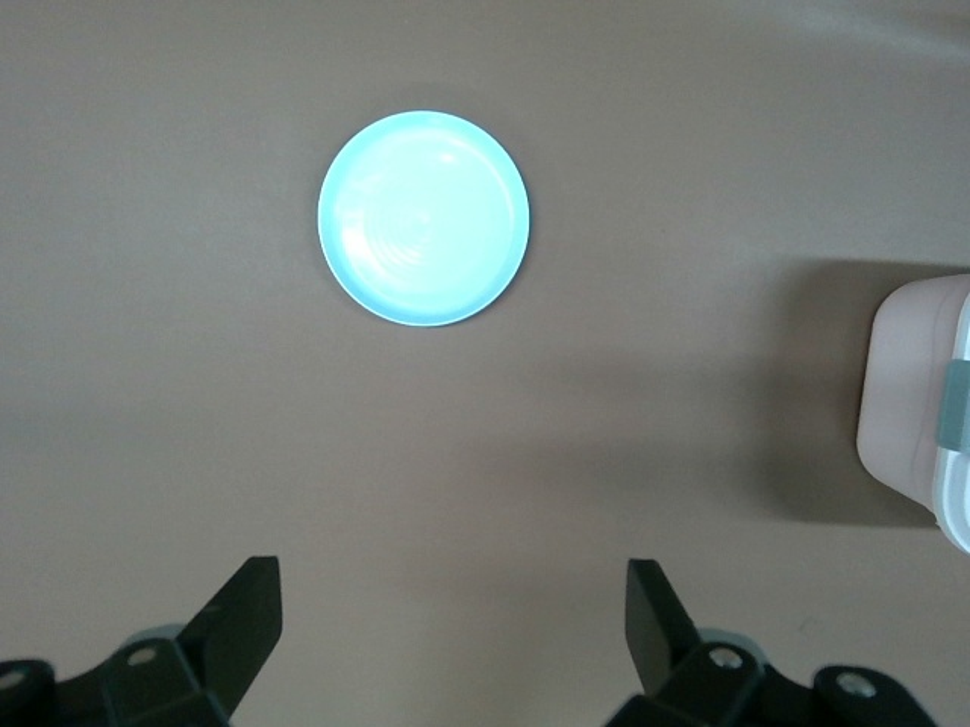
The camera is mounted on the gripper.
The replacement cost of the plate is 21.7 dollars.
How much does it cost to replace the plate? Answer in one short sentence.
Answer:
Replacing the plate costs 21.7 dollars.
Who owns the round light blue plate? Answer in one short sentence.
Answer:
I can't tell from the photo who owns the plate.
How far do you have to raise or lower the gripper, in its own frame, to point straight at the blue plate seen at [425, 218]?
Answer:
up by 16.6 cm
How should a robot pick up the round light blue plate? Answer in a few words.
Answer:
Grip it gently by the rim.
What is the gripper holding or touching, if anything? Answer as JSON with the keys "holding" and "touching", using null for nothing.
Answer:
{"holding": null, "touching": null}
